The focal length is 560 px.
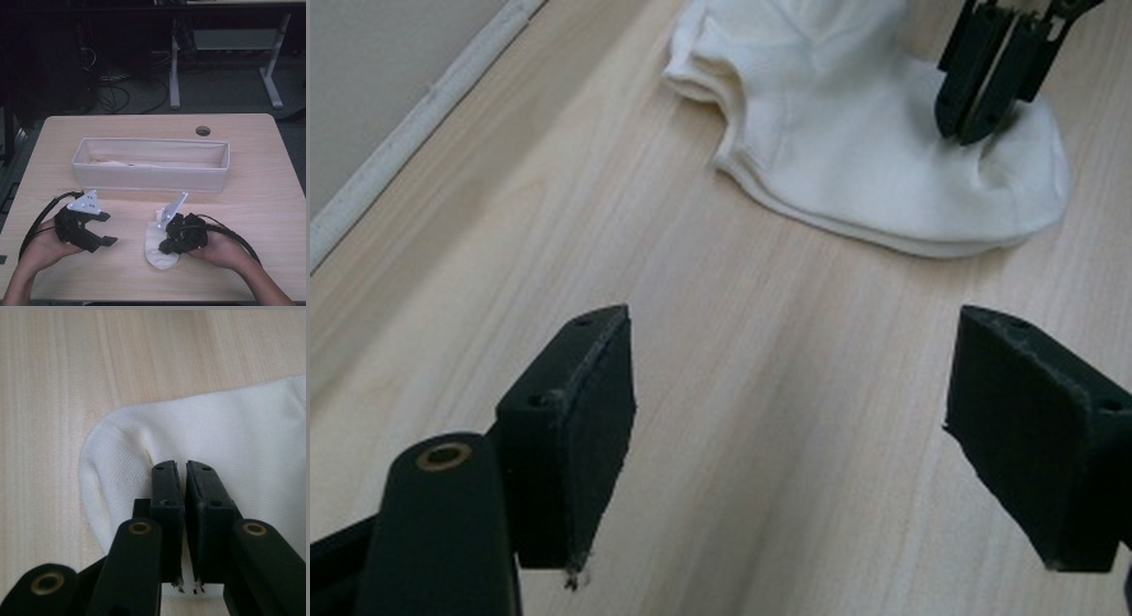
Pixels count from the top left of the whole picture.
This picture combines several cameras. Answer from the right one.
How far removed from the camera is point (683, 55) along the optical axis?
0.703 feet

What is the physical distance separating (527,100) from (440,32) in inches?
1.37

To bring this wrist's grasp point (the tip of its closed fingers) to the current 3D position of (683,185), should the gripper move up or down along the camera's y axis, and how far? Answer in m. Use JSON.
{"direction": "up", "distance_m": 0.051}

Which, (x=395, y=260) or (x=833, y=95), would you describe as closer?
(x=395, y=260)

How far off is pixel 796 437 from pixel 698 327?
46 millimetres

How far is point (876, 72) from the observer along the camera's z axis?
22.2 cm

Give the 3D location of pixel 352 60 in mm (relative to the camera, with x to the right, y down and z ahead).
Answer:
(-112, -75, 173)

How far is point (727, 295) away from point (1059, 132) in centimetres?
14.7

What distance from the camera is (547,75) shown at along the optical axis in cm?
21.9

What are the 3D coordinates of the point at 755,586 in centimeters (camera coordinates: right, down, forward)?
(1.0, 7.6, 15.2)

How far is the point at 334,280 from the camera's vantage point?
185 millimetres

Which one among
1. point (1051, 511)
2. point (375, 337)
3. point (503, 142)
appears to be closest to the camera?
point (1051, 511)

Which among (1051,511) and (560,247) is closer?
(1051,511)

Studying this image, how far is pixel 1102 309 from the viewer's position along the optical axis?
0.183m

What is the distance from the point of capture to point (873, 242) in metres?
0.193

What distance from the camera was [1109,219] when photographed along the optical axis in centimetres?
19.7

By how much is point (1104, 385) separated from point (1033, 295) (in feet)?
0.420

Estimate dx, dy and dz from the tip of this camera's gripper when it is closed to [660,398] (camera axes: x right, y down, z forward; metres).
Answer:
(-0.033, 0.020, 0.058)

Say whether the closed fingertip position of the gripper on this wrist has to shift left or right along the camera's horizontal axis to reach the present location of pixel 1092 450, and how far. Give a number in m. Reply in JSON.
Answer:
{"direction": "right", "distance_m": 0.032}

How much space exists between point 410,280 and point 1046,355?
0.183m

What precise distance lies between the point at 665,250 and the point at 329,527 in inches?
4.91

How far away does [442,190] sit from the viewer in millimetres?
199

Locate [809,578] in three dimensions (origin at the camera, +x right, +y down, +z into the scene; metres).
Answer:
(0.025, 0.075, 0.153)

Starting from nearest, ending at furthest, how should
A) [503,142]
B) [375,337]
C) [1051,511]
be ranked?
[1051,511] < [375,337] < [503,142]

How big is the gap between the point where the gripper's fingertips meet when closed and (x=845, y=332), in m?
0.072

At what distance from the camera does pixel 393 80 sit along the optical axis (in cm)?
18.9

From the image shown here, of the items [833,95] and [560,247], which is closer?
[560,247]
